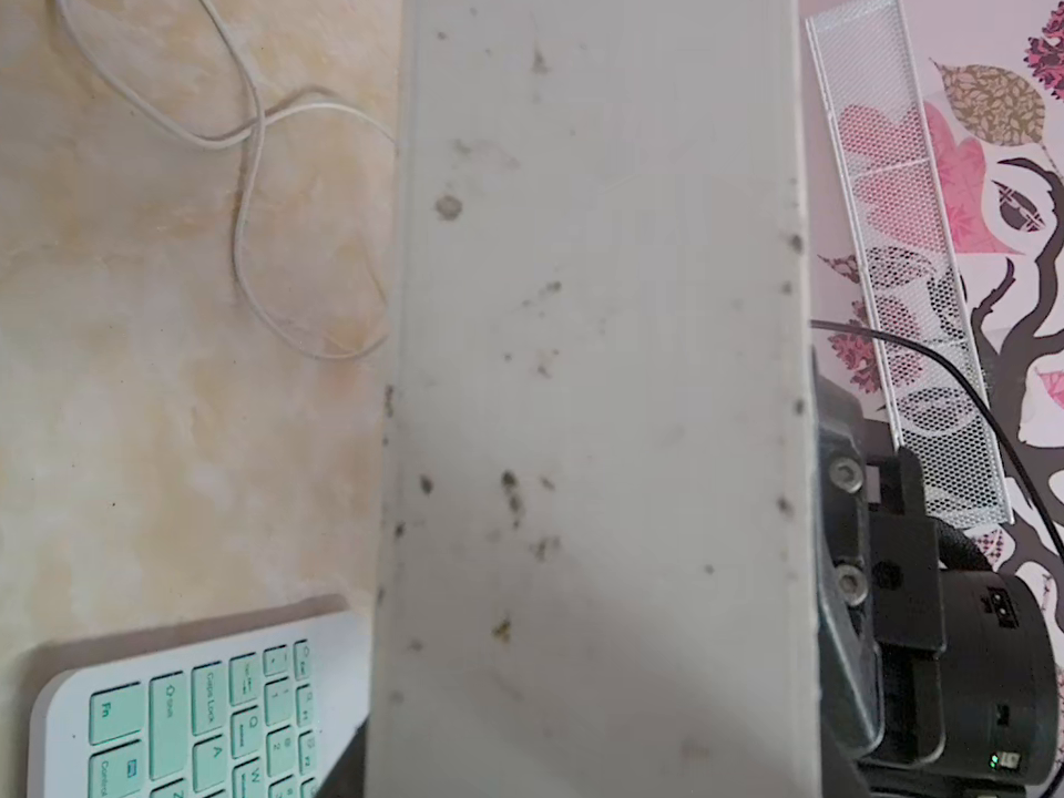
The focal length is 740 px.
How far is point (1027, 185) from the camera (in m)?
0.660
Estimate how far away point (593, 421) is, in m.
0.072
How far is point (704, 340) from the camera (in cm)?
7.3
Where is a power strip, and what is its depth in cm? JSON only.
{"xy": [599, 256], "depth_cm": 7.5}
